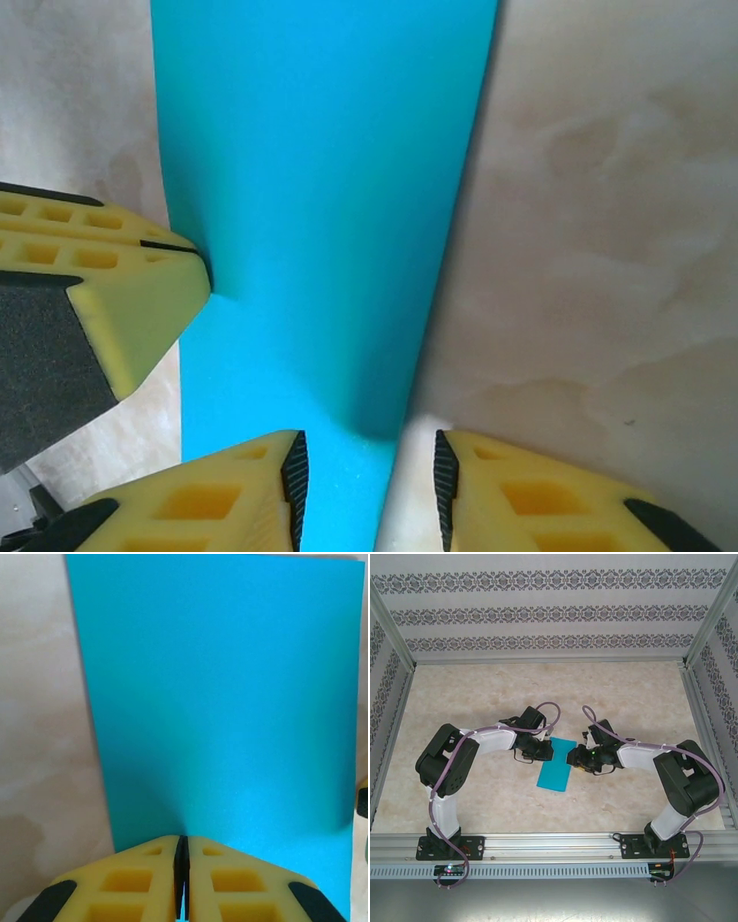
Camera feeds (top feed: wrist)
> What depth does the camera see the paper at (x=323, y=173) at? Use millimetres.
about 96 millimetres
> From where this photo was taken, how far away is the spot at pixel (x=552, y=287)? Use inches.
about 2.8 inches
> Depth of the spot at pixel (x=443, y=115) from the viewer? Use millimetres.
about 76 millimetres
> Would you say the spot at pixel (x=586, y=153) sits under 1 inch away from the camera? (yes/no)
no
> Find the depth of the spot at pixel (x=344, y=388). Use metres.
about 0.109 metres
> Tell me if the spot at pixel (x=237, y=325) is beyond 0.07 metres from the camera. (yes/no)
yes
